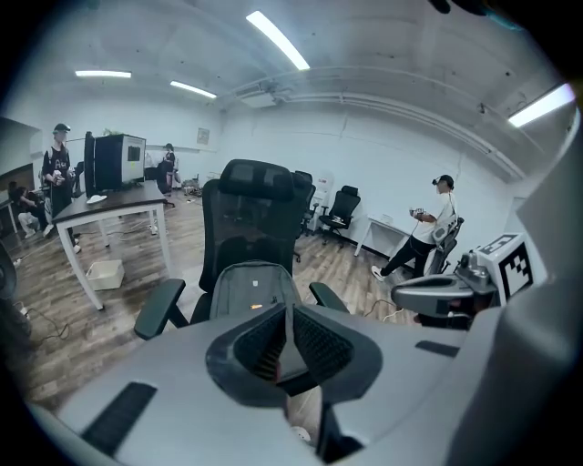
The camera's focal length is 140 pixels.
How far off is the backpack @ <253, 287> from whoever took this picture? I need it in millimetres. roughly 518mm
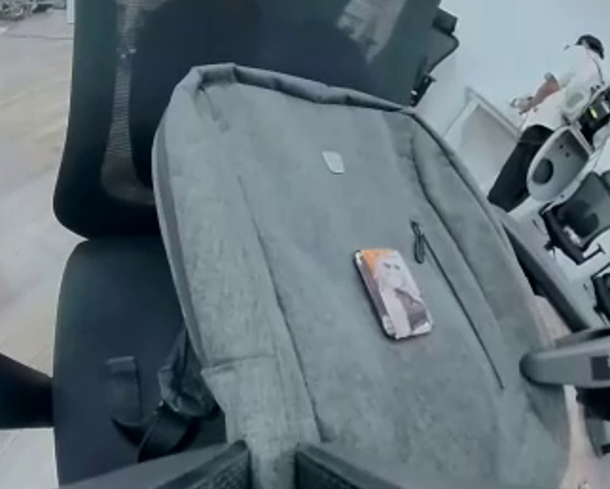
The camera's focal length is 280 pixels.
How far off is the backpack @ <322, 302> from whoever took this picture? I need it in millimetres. roughly 161mm
